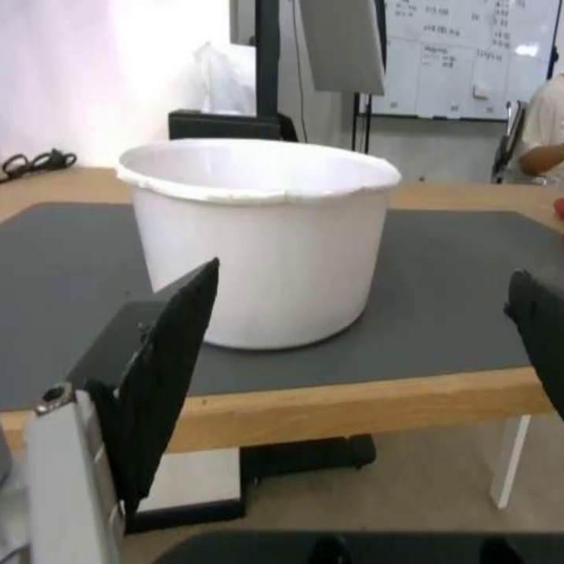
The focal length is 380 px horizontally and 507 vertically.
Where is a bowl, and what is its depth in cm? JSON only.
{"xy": [263, 251], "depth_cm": 26.1}
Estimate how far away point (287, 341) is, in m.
0.294
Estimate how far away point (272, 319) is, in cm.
28.4
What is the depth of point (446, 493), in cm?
124.4
